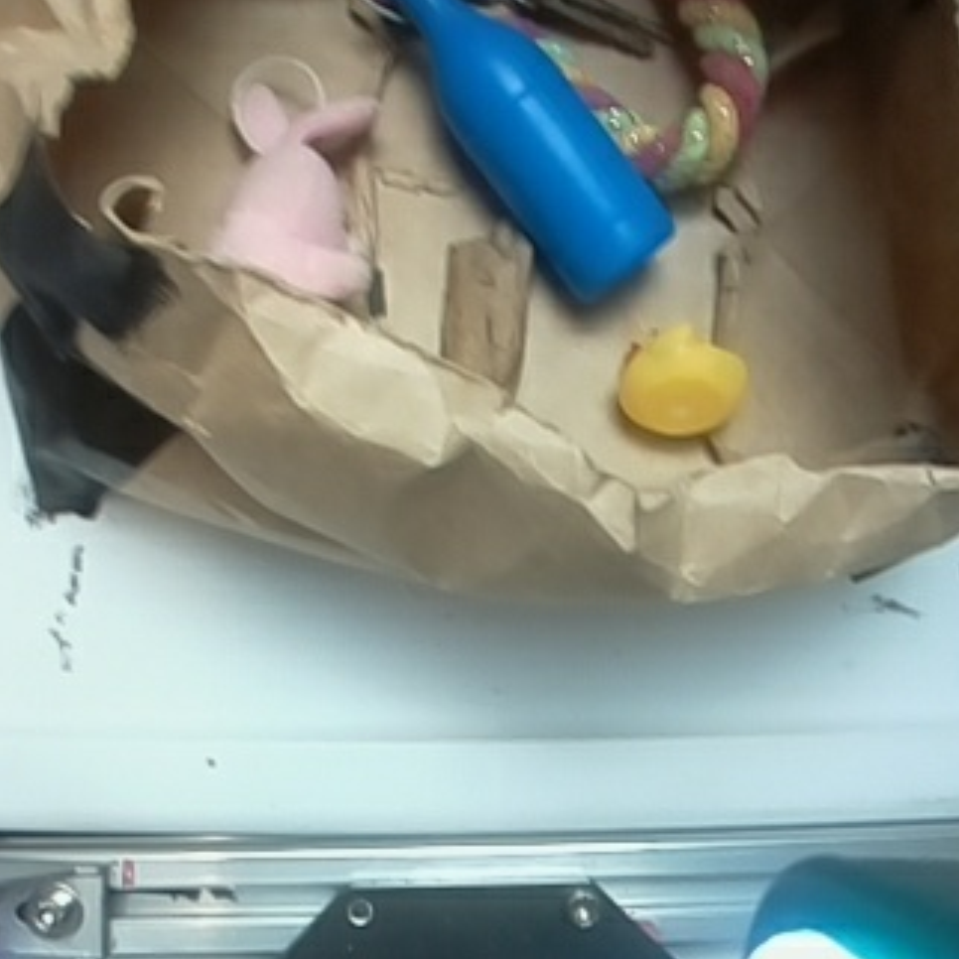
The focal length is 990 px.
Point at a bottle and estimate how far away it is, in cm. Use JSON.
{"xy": [522, 114], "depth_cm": 25.8}
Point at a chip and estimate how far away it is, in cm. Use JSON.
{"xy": [489, 305], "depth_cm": 27.6}
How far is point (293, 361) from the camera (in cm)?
17.8
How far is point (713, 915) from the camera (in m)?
0.273
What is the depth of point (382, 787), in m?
0.276
